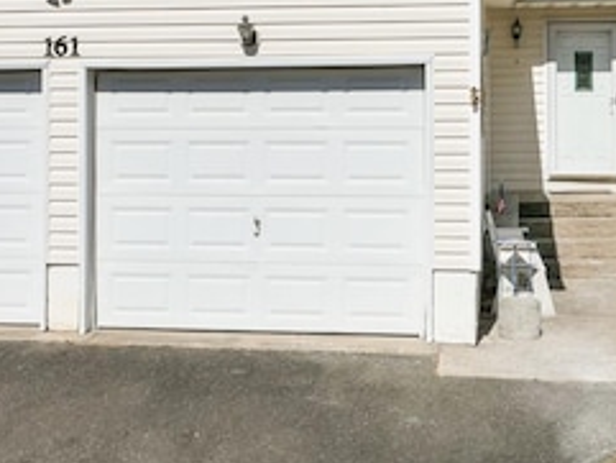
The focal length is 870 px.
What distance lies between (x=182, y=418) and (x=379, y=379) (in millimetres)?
1415

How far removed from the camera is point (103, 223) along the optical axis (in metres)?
7.34

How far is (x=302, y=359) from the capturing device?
6.73 meters

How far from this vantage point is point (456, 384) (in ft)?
20.2

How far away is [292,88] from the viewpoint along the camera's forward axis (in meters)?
7.06

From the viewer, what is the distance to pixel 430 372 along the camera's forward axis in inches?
252

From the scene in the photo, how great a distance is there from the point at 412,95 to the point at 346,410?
2.55m

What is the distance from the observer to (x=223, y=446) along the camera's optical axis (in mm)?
5347

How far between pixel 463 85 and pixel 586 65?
5.41 m

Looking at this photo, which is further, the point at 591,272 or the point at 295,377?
the point at 591,272

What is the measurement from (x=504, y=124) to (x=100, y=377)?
22.6 ft

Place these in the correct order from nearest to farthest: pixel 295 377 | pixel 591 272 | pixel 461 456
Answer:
1. pixel 461 456
2. pixel 295 377
3. pixel 591 272

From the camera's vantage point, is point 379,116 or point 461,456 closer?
point 461,456

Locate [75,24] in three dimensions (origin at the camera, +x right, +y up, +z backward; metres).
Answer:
(-1.93, 1.72, -7.07)

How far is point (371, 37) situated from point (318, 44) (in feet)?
1.43

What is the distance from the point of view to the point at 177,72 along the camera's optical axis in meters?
7.14

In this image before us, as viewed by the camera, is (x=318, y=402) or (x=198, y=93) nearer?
(x=318, y=402)

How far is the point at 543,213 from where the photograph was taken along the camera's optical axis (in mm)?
10682

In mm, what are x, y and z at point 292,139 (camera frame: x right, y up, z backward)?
(-125, 765, -7112)

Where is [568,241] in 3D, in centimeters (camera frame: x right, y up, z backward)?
(294, -9, -994)

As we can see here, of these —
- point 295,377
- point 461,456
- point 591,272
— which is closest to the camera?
point 461,456

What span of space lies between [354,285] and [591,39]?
20.1 ft
